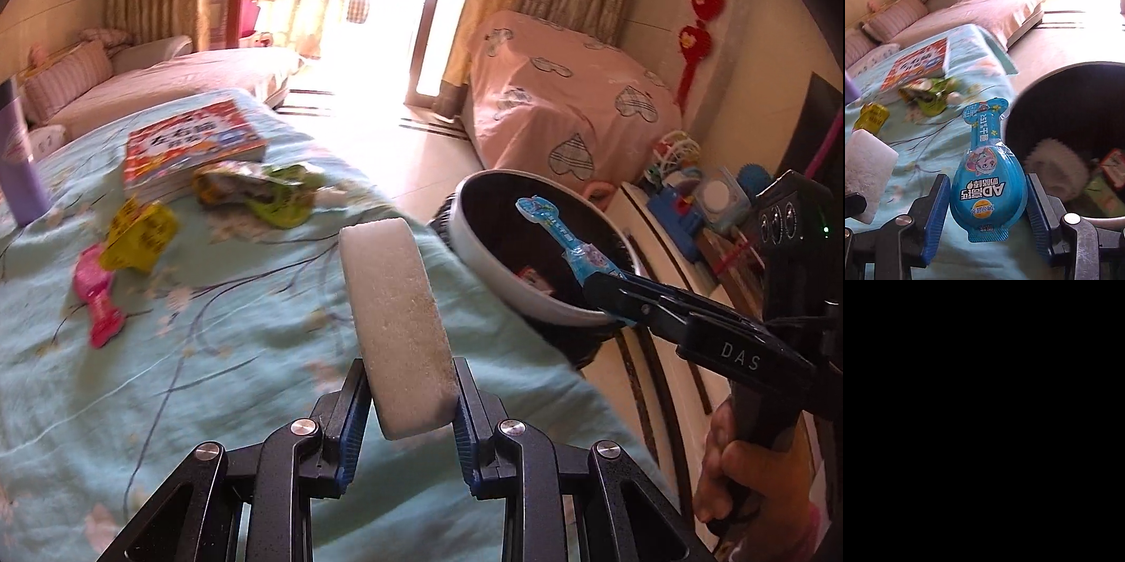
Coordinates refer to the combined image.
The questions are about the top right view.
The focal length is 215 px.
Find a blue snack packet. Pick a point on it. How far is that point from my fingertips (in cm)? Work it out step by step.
Where the fingertips would meet: at (986, 183), depth ≈ 12.9 cm
Blue snack packet: at (986, 181), depth ≈ 10.9 cm
Forward = object depth - fingertip depth = 10.9 - 12.9 = -2.0 cm
Right of the fingertips ≈ 0.0 cm
Down from the fingertips ≈ -0.7 cm
Straight-line distance = sqrt(forward^2 + right^2 + down^2) = sqrt((-2.0)^2 + 0.0^2 + (-0.7)^2) = 2.1 cm
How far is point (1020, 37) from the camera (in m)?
1.714
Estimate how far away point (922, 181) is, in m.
0.232
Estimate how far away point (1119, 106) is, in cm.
23.9
